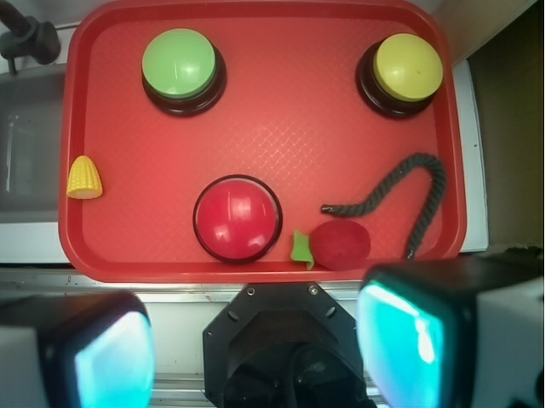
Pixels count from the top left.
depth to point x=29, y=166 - 11in
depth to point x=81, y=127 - 11in
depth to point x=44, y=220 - 11in
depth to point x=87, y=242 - 11in
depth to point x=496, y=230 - 11in
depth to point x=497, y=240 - 11in
